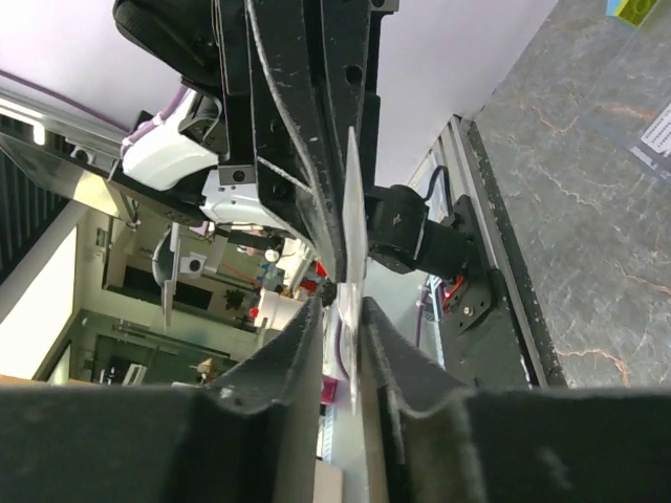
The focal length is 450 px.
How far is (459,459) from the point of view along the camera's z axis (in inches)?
1.33

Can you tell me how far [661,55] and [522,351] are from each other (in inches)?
11.08

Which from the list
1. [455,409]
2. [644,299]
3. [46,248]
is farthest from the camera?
[46,248]

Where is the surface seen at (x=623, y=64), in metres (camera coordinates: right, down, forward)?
(0.269, -0.175, 0.414)

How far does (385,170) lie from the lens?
85.0 centimetres

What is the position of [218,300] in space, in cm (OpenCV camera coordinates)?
(-118.3, 49.5, 461.4)

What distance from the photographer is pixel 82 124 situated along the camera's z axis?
790mm

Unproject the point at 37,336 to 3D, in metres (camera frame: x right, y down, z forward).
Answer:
(-2.801, 0.803, 4.269)

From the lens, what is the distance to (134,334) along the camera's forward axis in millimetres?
4534

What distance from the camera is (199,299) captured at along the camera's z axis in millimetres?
4640

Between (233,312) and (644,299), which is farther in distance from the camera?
(233,312)

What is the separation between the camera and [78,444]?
0.032m

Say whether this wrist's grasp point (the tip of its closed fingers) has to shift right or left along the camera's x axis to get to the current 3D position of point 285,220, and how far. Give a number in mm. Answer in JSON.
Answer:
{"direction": "left", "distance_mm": 24}

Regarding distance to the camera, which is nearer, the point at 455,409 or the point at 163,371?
the point at 455,409

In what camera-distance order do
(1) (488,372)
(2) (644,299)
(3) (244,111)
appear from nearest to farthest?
(3) (244,111) < (2) (644,299) < (1) (488,372)

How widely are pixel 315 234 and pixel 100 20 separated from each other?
704mm

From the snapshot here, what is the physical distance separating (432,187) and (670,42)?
0.359 metres

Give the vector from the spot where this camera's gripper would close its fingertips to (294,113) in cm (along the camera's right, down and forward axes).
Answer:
(-1.7, -7.0, 2.2)

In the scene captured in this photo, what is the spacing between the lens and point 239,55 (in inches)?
7.56

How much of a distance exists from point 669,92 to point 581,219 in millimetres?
118

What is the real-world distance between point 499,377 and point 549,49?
0.398 metres

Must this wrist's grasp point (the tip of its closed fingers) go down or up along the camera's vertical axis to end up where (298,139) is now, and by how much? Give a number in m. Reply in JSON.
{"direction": "up", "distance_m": 0.059}

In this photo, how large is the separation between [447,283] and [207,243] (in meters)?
0.577

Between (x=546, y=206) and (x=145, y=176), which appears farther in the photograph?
(x=145, y=176)

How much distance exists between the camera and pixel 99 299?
14.559 ft

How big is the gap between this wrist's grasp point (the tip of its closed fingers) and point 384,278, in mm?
675

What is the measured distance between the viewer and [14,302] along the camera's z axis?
4046mm
